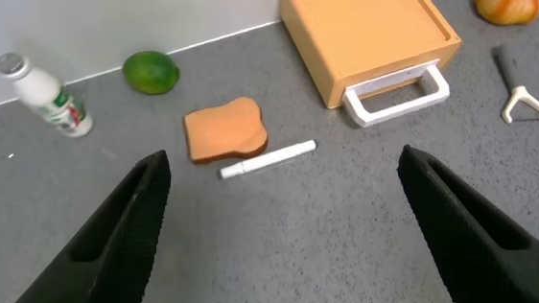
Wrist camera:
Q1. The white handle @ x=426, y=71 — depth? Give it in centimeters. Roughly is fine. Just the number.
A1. 45

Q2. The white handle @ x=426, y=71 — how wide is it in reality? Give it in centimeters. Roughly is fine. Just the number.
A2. 6

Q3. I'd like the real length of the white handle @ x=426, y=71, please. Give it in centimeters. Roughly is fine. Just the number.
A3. 15

